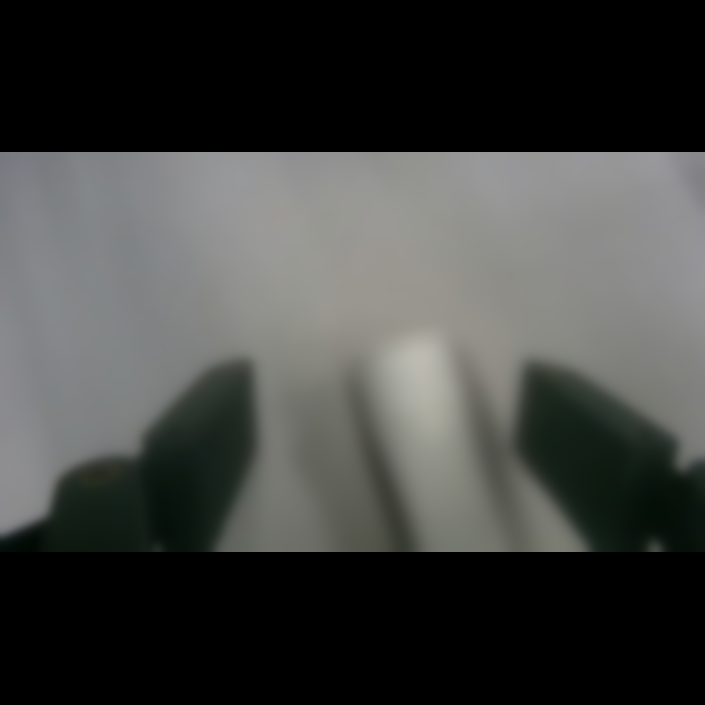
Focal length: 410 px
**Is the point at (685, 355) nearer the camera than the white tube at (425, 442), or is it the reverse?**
the white tube at (425, 442)

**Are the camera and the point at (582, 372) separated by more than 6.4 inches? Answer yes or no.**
no

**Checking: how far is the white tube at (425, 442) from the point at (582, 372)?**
2.3 inches

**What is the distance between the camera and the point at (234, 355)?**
5.0 inches

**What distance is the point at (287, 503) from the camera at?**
4.6 inches

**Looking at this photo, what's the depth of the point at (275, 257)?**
5.2 inches

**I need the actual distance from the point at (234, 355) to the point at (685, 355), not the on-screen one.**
5.3 inches

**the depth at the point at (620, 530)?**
2.6 inches

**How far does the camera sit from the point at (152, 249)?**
5.3 inches

